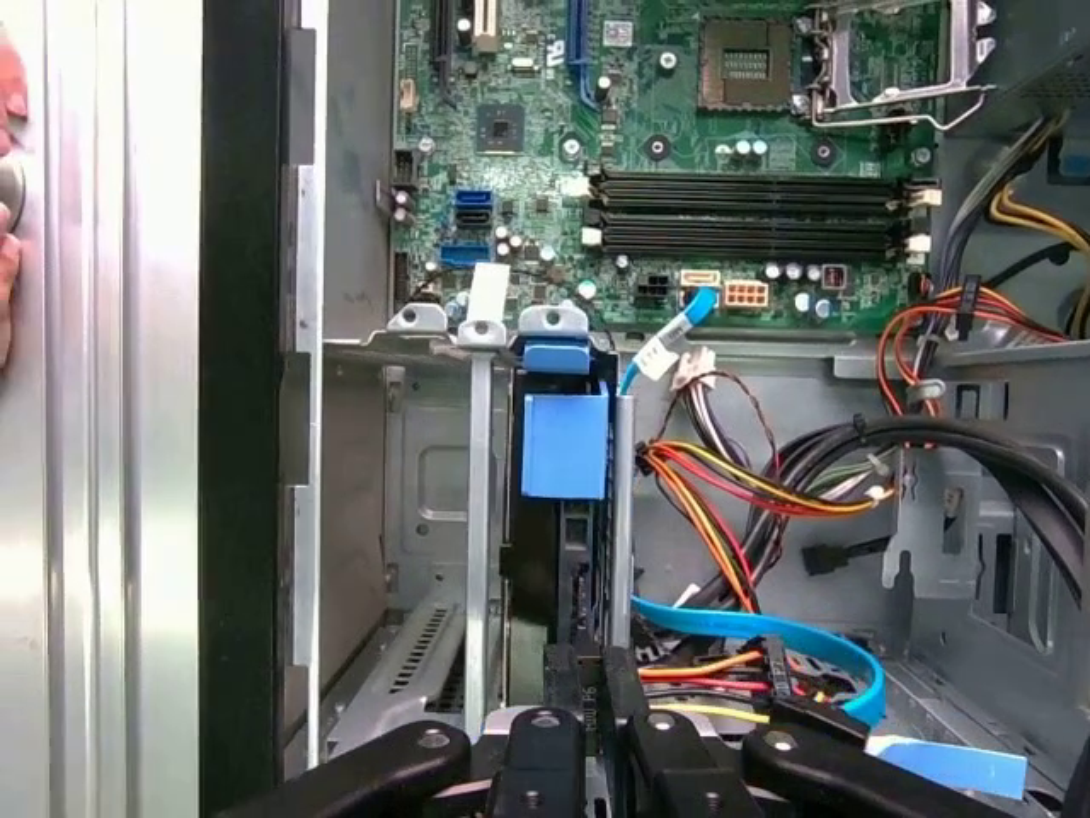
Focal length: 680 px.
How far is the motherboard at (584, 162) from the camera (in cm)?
31.2
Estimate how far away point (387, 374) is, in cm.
32.8
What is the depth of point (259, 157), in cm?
15.5
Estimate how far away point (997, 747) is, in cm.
23.6
